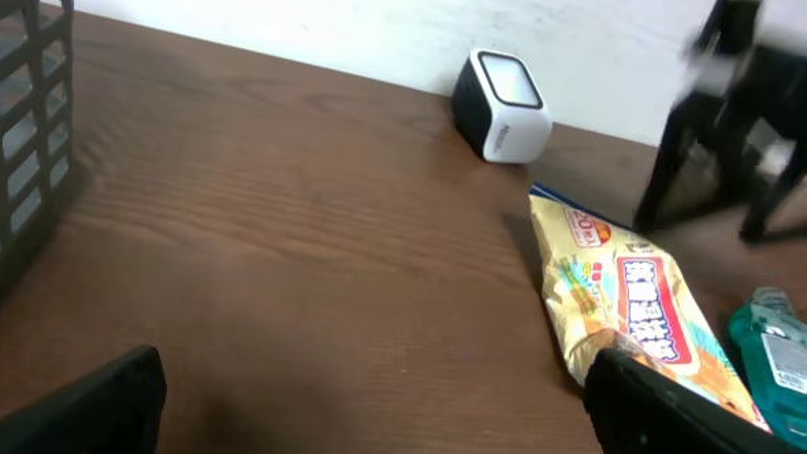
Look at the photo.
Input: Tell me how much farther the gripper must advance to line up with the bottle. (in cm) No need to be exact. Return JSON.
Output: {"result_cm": 20}
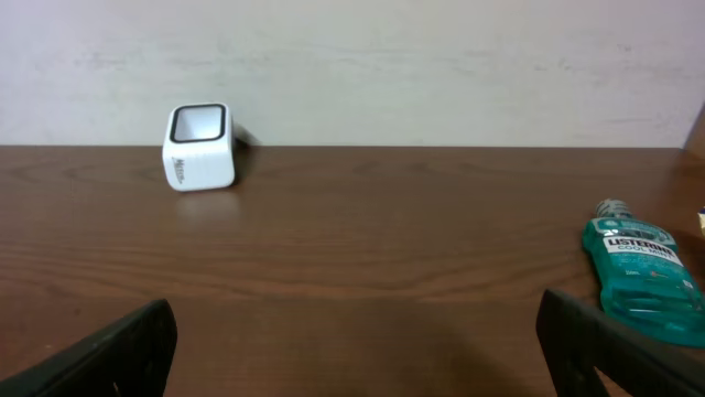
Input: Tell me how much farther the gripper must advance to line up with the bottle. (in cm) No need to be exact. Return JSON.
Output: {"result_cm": 15}
